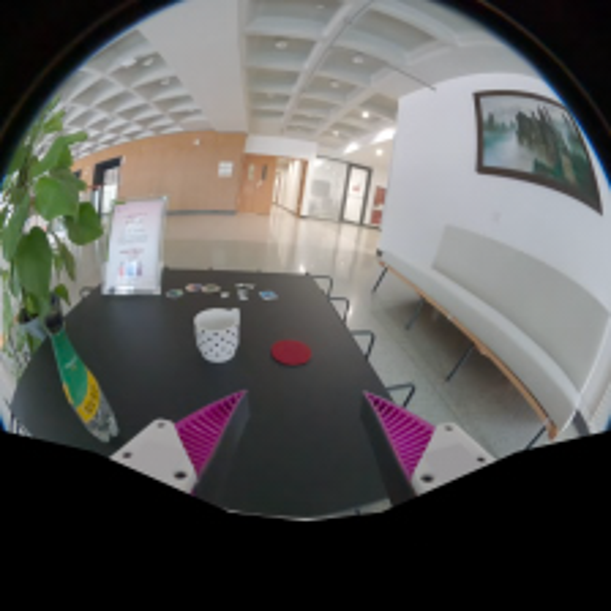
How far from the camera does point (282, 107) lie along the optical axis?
4091 millimetres

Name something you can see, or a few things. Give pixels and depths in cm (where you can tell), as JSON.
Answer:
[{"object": "white cup", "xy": [216, 334], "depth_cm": 41.2}, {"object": "white bench", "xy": [505, 301], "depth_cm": 120.3}, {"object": "leafy plant", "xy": [34, 233]}, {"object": "green bottle", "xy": [80, 383]}, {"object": "dark table", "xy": [165, 369], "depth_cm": 39.4}]

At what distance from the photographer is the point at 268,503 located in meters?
0.21

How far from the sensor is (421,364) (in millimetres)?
1160

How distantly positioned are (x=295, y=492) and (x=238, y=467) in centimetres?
8.3

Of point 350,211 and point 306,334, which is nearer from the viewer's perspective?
point 306,334

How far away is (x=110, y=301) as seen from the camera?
1.865 feet

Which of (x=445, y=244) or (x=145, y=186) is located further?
(x=145, y=186)

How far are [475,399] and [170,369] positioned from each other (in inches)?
50.51

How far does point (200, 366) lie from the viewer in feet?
1.40

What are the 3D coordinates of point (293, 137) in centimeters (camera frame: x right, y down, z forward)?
(-40.5, -535.1, 626.4)

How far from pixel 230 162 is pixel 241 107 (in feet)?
8.91

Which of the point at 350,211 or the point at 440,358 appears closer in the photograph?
the point at 440,358

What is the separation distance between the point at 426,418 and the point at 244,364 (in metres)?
0.77

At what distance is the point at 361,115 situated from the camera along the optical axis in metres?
4.06

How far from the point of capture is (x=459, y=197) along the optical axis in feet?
6.12

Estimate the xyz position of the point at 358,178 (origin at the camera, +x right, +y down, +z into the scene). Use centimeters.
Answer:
(169.3, -404.5, 676.9)

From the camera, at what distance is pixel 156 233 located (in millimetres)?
635
